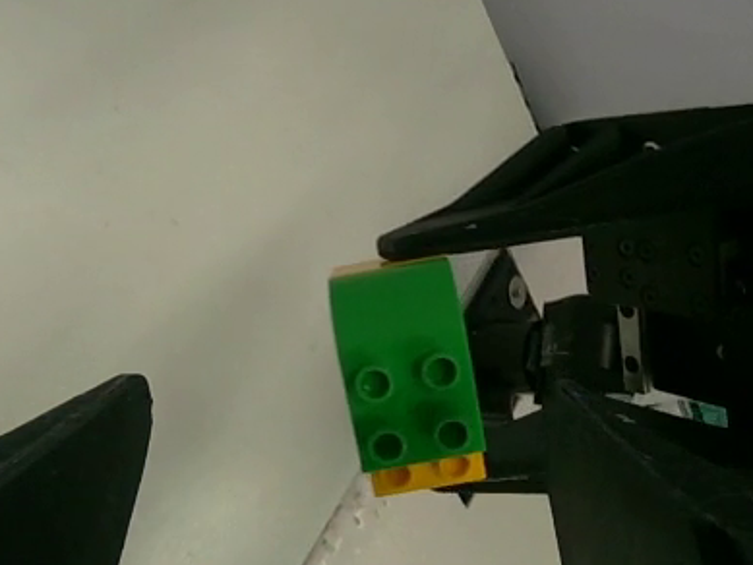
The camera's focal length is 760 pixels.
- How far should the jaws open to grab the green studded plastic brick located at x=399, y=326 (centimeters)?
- 3.1 cm
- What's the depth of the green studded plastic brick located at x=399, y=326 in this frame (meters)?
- 0.186 m
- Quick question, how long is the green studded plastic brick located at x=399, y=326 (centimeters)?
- 4.9 cm
